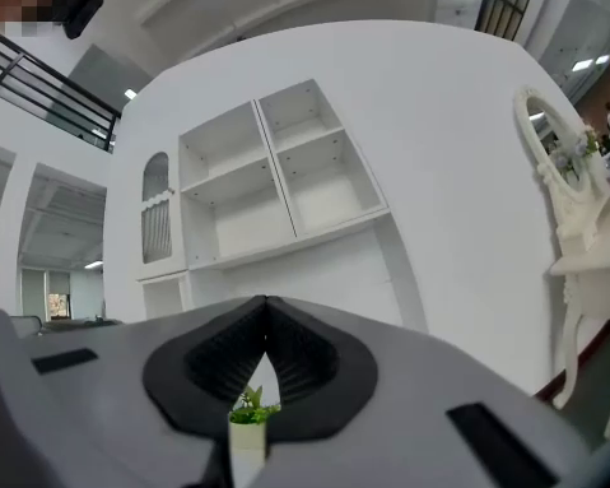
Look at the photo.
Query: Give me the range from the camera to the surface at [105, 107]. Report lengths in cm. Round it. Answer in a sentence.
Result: The camera is 129 cm from the surface at [105, 107].
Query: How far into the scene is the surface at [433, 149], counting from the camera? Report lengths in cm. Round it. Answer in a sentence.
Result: It's roughly 73 cm from the lens.
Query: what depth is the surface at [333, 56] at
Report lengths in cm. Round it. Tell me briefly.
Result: Maybe 87 cm.
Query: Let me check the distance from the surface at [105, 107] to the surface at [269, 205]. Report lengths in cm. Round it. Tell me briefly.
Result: About 295 cm, straight-line.
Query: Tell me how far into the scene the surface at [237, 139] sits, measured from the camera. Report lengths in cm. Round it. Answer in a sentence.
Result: That's 87 cm.
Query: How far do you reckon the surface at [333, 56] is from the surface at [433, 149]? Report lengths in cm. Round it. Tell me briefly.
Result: Looks like 85 cm.
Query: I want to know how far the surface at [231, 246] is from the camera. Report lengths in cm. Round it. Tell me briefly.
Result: Close to 88 cm.
